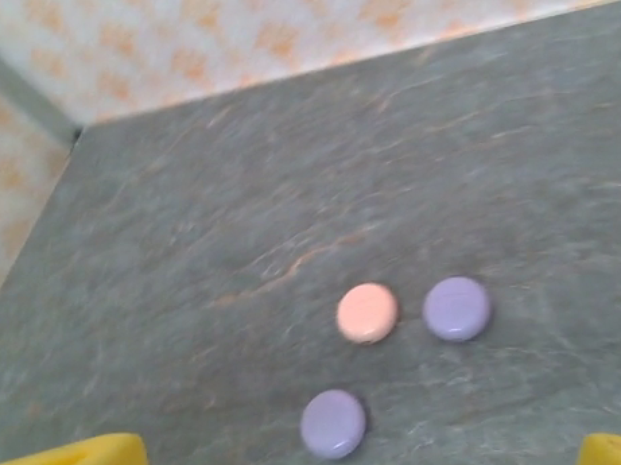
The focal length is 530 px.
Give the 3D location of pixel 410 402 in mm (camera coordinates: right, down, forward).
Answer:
(72, 123, 371)

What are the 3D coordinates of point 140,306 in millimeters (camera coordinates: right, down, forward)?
(-177, 79, 568)

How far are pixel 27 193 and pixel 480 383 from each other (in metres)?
0.765

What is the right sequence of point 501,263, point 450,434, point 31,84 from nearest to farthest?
point 450,434
point 501,263
point 31,84

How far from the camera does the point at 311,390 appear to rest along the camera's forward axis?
0.416 metres

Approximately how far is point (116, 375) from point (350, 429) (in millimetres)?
275

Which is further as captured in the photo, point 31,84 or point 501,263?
point 31,84

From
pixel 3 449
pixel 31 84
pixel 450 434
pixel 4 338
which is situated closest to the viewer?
pixel 450 434

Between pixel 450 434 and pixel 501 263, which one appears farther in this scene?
pixel 501 263

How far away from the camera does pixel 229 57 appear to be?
2.321 ft

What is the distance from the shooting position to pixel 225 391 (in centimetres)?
45.5

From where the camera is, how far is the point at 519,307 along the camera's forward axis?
370 mm

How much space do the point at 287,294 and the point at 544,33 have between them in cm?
36.1

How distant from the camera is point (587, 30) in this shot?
487 millimetres

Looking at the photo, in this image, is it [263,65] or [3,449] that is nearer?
[3,449]

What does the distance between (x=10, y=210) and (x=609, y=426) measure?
33.02 inches

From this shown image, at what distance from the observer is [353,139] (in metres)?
0.555

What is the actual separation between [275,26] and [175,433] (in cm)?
46.8

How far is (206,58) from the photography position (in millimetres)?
720

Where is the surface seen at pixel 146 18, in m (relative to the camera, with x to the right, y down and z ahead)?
(-0.204, -0.267, 0.692)

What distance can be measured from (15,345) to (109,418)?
20.7 cm

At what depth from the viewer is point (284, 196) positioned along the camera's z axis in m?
0.557

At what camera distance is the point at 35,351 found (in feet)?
2.007
